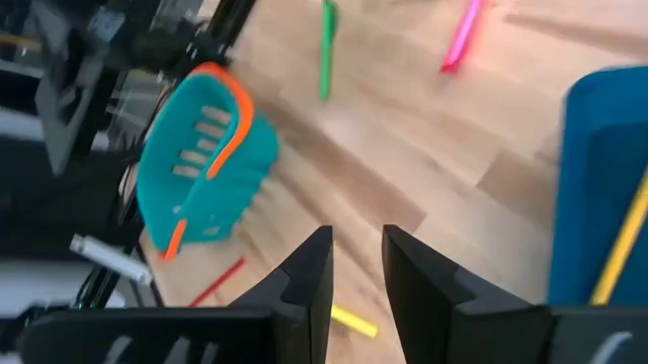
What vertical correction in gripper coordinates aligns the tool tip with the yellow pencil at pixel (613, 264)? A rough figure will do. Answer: down 3 in
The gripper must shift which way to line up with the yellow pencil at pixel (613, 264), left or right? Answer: right
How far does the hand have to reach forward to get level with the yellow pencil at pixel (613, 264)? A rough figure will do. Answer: 3 in
